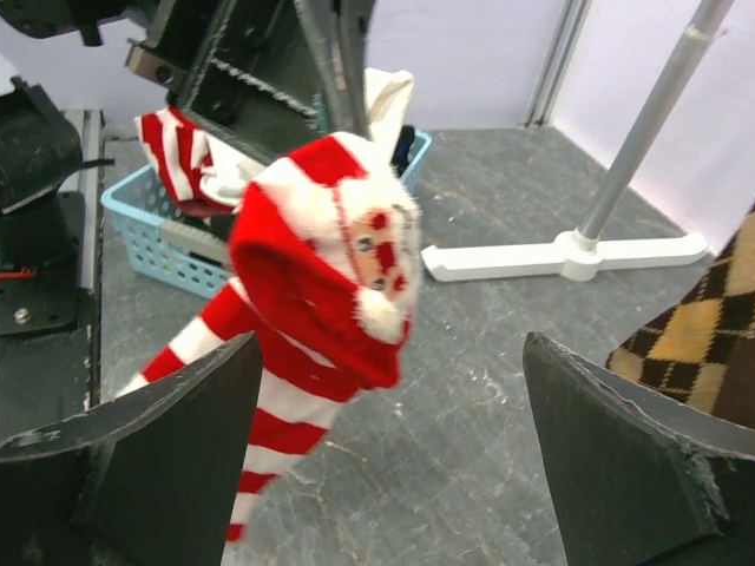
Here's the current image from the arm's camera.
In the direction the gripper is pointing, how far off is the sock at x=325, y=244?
0.021 m
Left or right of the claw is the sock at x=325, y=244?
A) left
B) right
A
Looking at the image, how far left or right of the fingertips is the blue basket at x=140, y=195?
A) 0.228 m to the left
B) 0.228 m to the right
A
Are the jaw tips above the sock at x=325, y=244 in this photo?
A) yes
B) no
B
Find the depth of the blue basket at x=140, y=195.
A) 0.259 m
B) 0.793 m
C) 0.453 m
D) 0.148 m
C
